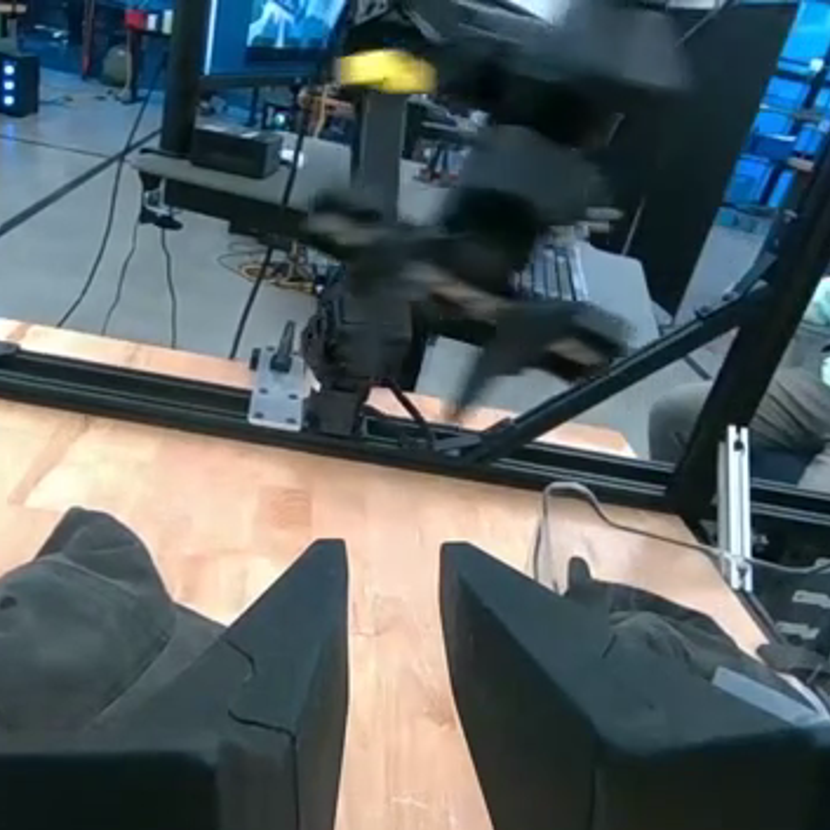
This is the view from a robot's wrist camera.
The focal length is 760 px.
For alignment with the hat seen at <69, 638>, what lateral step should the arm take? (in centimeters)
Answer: left 14.0 centimeters
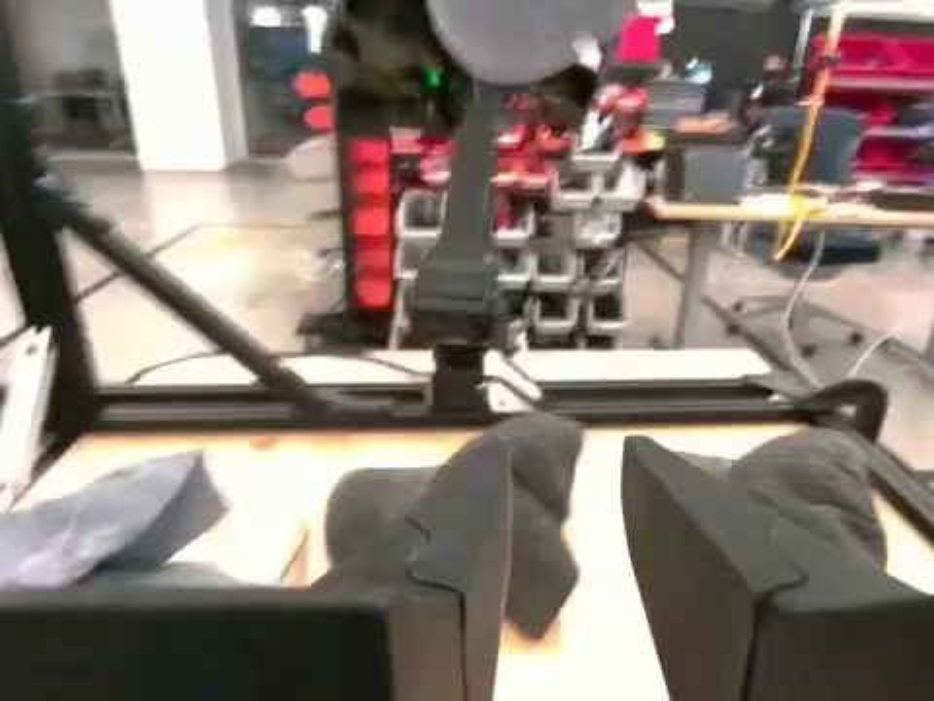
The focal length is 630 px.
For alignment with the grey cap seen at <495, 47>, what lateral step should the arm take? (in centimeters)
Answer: left 1.5 centimeters
